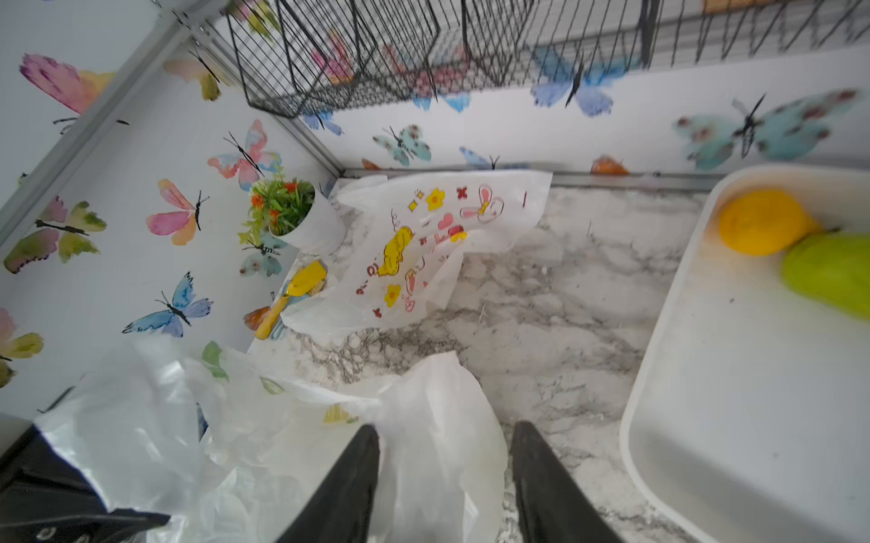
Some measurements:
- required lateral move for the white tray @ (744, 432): Right.
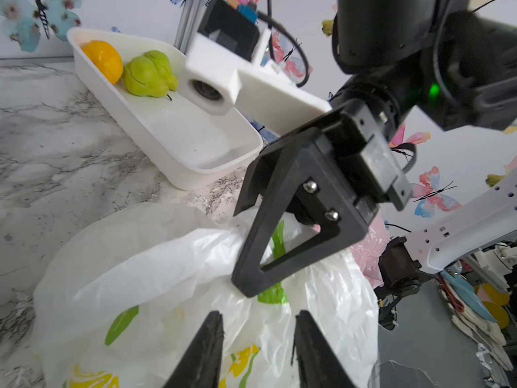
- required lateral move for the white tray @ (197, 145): Left.
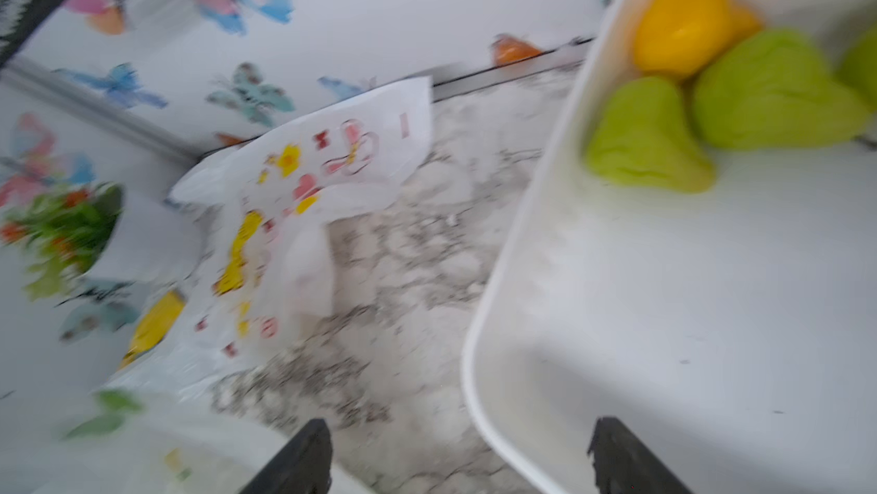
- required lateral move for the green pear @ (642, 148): Right.
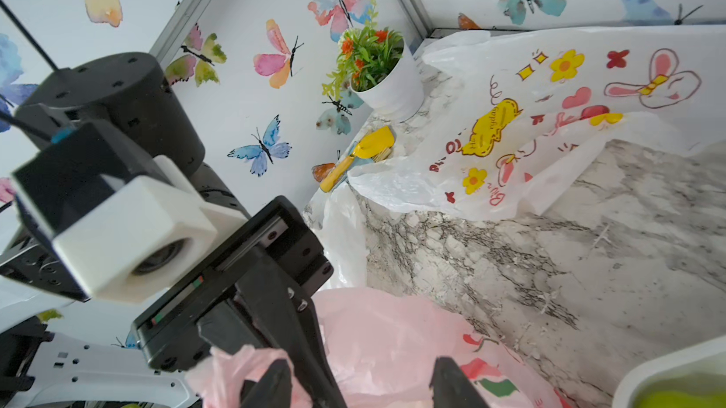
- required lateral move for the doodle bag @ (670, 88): Right.
